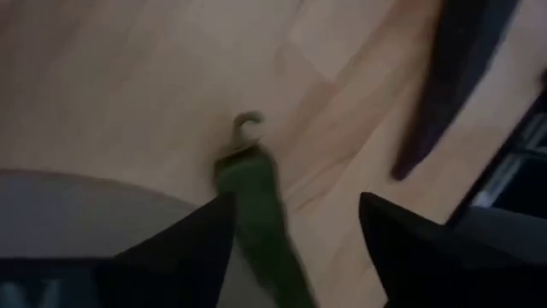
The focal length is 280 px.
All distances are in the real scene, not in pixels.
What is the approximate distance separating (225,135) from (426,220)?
0.355 ft

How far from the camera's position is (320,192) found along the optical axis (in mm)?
196

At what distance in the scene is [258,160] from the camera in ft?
0.451

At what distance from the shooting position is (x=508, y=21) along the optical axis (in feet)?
0.573

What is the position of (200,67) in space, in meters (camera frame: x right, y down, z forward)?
(-0.038, -0.045, 0.139)

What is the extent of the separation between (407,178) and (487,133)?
104 mm

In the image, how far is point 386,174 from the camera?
0.219 metres

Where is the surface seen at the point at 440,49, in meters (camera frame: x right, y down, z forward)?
(0.116, -0.075, 0.192)

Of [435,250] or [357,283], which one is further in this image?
[357,283]

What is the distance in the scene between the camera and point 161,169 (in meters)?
0.145

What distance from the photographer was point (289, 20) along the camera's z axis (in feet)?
0.493

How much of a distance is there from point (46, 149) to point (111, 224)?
4.7 cm

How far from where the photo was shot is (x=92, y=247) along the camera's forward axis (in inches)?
5.59

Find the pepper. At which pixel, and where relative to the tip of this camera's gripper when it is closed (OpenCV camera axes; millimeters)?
(255, 213), offset (-20, 11, 36)

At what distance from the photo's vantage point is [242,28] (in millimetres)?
141

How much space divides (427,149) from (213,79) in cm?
16.0

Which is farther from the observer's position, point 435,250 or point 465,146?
point 465,146

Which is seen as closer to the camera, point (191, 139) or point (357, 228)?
point (191, 139)
